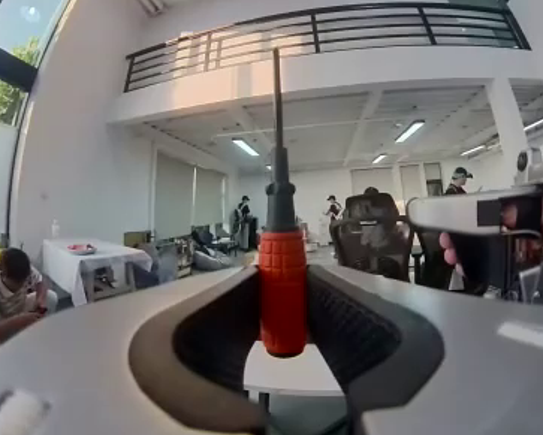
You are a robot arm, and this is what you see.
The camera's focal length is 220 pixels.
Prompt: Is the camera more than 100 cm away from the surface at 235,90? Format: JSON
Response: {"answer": true}

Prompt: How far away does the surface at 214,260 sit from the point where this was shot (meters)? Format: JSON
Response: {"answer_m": 5.350}

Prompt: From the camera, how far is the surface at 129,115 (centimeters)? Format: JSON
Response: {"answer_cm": 275.8}

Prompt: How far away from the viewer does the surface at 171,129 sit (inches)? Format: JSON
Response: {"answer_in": 153.3}

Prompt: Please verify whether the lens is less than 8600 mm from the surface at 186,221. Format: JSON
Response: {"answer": true}

